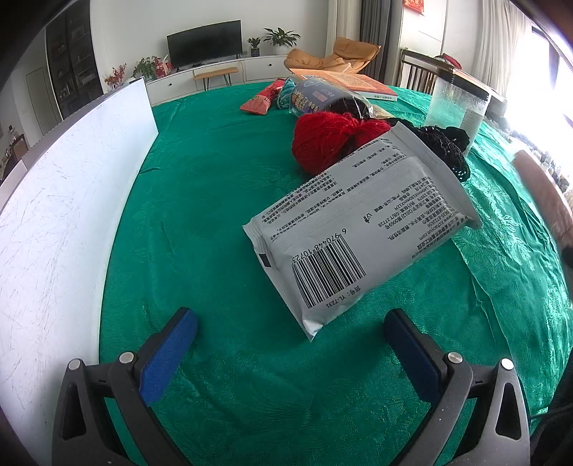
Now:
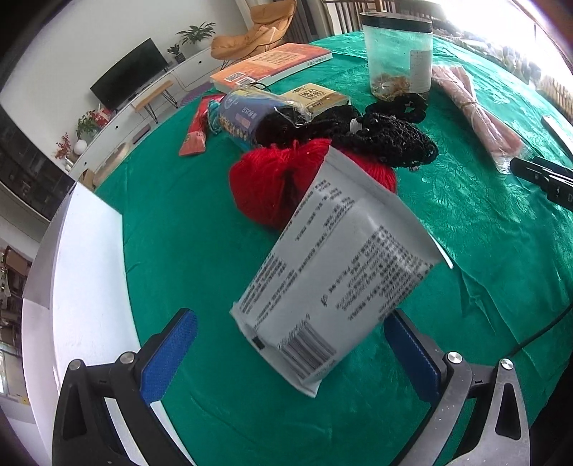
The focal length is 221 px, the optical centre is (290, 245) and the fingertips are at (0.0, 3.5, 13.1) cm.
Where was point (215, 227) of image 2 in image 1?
[254, 163]
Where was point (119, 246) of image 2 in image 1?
[143, 151]
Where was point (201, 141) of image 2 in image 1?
[265, 105]
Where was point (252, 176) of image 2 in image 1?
[323, 123]
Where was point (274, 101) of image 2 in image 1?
[351, 93]
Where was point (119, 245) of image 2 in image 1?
[144, 151]
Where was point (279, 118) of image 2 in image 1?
[351, 105]
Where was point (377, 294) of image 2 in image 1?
[421, 221]
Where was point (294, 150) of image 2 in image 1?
[362, 122]
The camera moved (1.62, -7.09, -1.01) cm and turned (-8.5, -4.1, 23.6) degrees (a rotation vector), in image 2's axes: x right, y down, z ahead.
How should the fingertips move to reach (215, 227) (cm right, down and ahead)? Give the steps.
In image 1: (254, 163)
Lens distortion: small
With the camera's turn undone = (254, 163) rotated by (8.5, 4.1, -23.6) degrees = (230, 145)
Disparity in y = 145 - 227 = -82 px
Pixels from centre = 145 - 245 = -100 px
Depth = (focal length × move down - pixels from centre × move ahead) / disparity = (221 × (-7.09) - (-100) × (-1.01)) / (-82) = (-1566.89 - 101) / (-82) = -1667.89 / (-82) = 20.3 cm
Right of the camera ≈ -7.2 cm
Down from the camera ≈ -1.7 cm
From the fingertips = (right, down, depth) - fingertips = (-7.2, -1.7, 20.3) - (0.0, 3.5, 13.1) = (-7.2, -5.2, 7.2) cm
Between the fingers? no
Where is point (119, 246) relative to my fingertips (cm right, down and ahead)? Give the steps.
In image 1: (143, 151)
Lens distortion: too large to triangulate
Depth ≈ 22.5 cm
Right of the camera ≈ -22.3 cm
Down from the camera ≈ 0.0 cm
From the fingertips = (right, down, depth) - fingertips = (-22.3, 0.0, 22.5) - (0.0, 3.5, 13.1) = (-22.3, -3.5, 9.4) cm
Between the fingers? no
